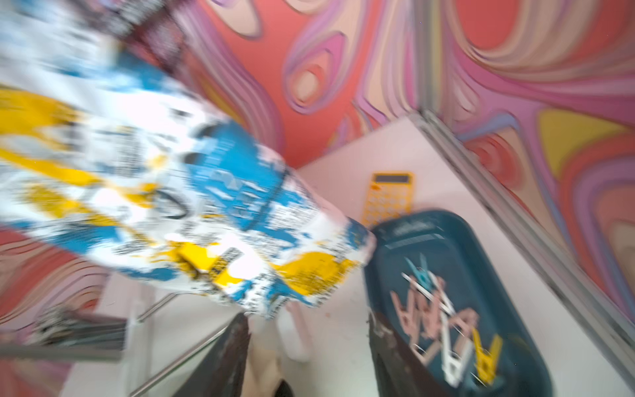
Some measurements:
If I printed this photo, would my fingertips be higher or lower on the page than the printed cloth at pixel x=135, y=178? In the photo, the fingertips appear lower than the printed cloth at pixel x=135, y=178.
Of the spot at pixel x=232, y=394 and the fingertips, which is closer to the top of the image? The fingertips are closer to the top edge than the spot at pixel x=232, y=394.
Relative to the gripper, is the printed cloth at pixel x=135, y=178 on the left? yes
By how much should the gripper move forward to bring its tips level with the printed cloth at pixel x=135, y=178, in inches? Measured along the approach axis, the fingertips are short of the printed cloth at pixel x=135, y=178 by 5.0 in.
